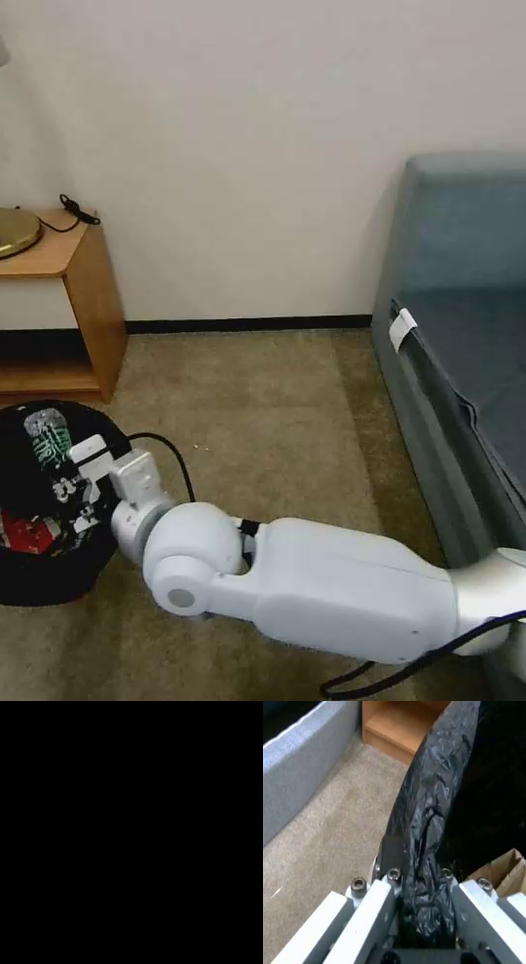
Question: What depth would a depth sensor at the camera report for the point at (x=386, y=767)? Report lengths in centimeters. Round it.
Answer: 71 centimetres

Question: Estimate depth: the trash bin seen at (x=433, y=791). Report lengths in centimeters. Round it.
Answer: 11 centimetres

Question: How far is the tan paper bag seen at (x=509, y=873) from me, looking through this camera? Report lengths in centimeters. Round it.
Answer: 21 centimetres

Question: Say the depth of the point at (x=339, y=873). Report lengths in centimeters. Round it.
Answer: 49 centimetres

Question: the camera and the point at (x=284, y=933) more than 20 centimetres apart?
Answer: Yes

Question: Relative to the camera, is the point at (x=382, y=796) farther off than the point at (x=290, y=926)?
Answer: Yes

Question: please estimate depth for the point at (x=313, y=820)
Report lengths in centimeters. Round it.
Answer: 55 centimetres

